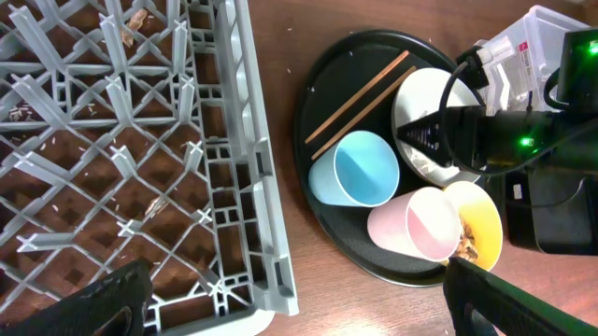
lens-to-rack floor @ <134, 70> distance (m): 0.30
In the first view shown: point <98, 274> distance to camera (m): 0.26
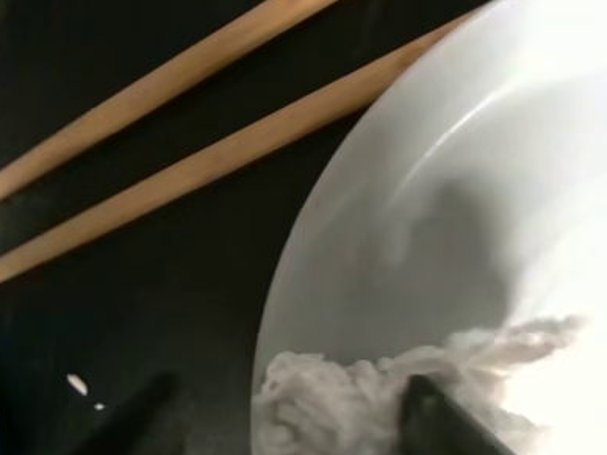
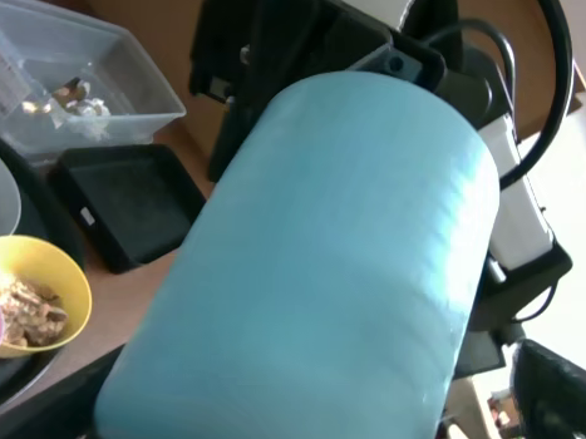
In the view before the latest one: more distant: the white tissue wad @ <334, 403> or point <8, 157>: point <8, 157>
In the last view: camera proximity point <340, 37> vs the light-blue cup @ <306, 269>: light-blue cup @ <306, 269>
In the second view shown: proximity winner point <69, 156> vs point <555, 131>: point <555, 131>
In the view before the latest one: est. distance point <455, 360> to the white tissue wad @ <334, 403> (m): 0.03
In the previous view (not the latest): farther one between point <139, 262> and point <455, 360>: point <139, 262>
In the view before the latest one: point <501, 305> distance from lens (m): 0.10
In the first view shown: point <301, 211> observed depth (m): 0.36
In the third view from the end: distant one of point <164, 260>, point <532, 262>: point <532, 262>
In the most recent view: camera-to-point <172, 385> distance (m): 0.07
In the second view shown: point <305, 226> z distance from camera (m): 0.10
